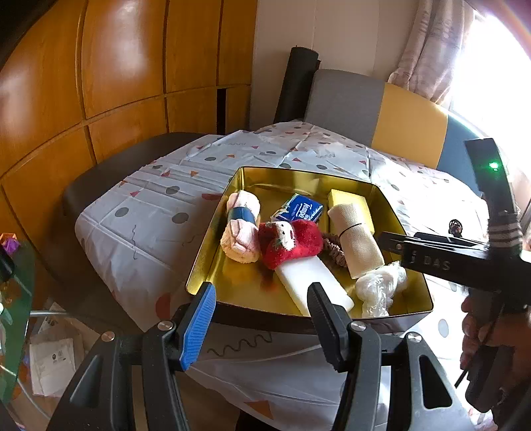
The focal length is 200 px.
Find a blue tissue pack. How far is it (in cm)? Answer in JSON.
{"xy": [298, 208], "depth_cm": 30.7}
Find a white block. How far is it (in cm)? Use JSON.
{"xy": [307, 274], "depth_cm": 23.5}
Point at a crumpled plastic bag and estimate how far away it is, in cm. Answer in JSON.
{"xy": [380, 286], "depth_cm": 20.3}
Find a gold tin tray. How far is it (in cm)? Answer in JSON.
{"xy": [229, 196], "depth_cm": 31.5}
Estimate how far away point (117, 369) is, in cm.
4.8
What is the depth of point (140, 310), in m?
0.21
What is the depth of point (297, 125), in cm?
81.8
